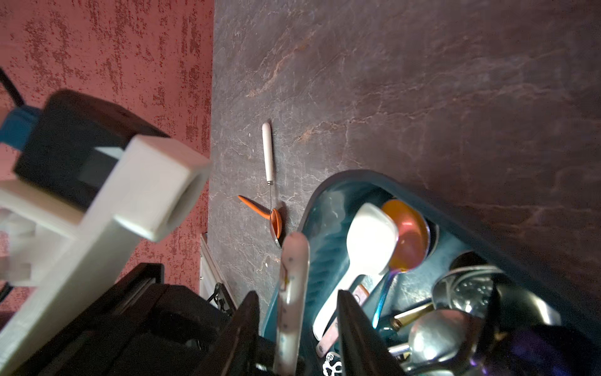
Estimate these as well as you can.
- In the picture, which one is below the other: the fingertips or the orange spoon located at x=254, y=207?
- The fingertips appear below the orange spoon located at x=254, y=207 in the picture.
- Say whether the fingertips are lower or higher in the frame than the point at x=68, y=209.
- The fingertips are lower in the frame.
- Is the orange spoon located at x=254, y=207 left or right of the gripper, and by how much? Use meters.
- 0.076 m to the left, more or less.
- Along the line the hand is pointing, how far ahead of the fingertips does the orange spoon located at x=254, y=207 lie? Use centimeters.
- 24.6 cm forward.
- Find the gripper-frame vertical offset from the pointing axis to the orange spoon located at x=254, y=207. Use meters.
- Move the gripper 0.108 m down.
